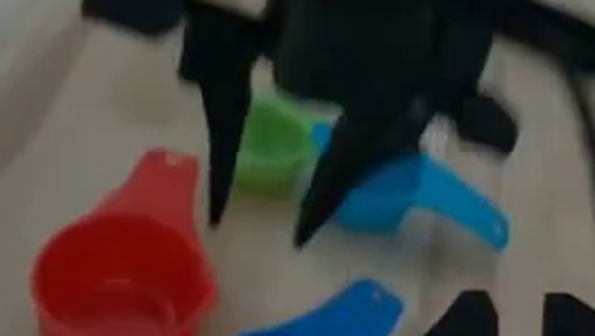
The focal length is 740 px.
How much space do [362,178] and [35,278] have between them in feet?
0.50

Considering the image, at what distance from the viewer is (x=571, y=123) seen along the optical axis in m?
0.64

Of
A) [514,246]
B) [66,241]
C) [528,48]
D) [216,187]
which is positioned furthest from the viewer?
[528,48]

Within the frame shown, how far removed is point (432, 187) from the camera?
0.47 metres

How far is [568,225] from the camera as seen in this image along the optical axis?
0.55 metres

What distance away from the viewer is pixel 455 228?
515 millimetres

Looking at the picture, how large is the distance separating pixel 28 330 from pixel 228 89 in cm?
16.9

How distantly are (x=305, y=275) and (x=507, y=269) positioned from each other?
0.15 m

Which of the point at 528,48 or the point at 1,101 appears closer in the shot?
the point at 1,101

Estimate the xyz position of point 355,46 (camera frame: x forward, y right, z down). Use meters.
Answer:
(0.282, 0.023, -0.046)

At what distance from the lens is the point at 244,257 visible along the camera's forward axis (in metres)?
0.45

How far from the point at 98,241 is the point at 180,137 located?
130 mm

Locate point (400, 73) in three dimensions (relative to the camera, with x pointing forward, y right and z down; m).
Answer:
(0.278, 0.040, -0.036)

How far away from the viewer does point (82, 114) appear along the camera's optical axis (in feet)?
1.64

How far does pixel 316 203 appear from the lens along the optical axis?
1.155ft

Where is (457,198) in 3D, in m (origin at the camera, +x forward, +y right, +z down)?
(0.469, 0.104, 0.020)

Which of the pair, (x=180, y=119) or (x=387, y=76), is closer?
(x=387, y=76)

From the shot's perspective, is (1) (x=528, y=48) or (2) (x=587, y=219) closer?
(2) (x=587, y=219)

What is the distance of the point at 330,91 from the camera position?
0.29m

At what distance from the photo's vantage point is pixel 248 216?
0.48m

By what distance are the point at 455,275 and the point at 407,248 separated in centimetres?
3.7

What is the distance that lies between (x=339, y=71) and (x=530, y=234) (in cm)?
30.2

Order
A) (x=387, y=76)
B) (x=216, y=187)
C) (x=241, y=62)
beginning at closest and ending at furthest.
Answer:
(x=387, y=76), (x=241, y=62), (x=216, y=187)
